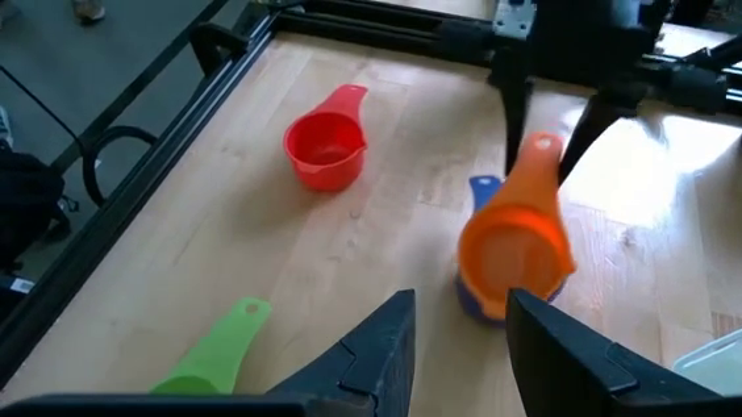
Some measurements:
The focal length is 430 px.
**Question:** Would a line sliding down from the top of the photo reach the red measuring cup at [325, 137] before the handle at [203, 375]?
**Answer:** yes

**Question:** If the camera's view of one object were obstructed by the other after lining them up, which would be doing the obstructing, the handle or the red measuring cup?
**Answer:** the handle

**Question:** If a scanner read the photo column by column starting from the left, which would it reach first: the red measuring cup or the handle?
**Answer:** the handle

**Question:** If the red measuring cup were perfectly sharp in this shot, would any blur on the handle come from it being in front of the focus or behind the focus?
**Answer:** in front of the focus

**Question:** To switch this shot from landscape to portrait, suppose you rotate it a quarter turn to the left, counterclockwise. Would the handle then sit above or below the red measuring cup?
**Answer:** below

